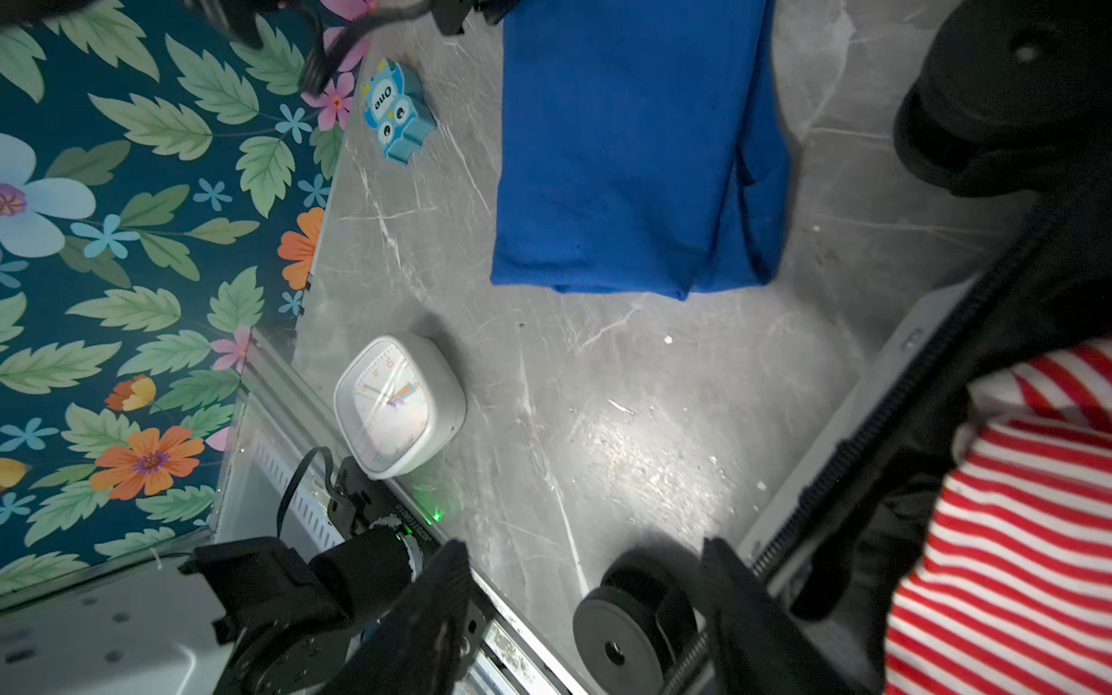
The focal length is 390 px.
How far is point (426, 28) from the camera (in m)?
0.324
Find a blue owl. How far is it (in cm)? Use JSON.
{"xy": [395, 111], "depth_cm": 31.4}
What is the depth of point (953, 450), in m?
0.151
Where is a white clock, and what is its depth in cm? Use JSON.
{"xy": [398, 406], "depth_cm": 30.2}
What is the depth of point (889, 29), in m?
0.185
